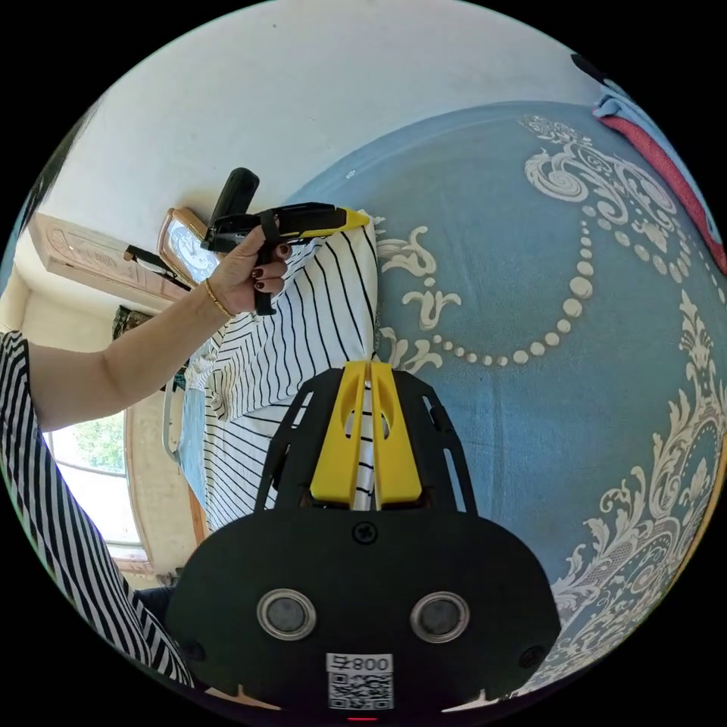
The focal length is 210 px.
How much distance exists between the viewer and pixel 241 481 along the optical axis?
1.004ft

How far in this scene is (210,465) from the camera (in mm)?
411

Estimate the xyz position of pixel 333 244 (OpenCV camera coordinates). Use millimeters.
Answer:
(-35, -160, 239)

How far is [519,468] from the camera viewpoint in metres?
0.109

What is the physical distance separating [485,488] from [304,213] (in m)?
0.289

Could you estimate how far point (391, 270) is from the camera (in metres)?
0.203

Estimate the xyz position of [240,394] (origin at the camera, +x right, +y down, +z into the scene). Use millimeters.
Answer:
(-210, 40, 333)

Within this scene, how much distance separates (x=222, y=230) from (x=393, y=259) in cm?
18.9

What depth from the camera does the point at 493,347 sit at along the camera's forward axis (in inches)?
5.35

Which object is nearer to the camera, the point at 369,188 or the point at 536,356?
the point at 536,356

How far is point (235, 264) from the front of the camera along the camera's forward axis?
0.185 metres

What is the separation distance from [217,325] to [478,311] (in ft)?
0.927

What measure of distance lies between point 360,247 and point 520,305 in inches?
6.75

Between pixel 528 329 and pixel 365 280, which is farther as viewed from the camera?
pixel 365 280

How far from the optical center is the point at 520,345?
0.124 metres

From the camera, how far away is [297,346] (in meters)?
0.250

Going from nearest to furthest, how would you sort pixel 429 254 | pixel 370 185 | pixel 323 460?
pixel 323 460, pixel 429 254, pixel 370 185

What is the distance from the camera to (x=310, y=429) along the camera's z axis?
79mm

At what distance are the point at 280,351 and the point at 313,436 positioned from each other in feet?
0.730

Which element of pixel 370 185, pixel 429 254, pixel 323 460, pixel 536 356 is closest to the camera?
pixel 323 460

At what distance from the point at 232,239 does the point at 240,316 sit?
25.1cm

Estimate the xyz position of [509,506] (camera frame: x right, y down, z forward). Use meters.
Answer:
(0.101, 0.092, 0.105)

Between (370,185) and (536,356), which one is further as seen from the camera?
(370,185)
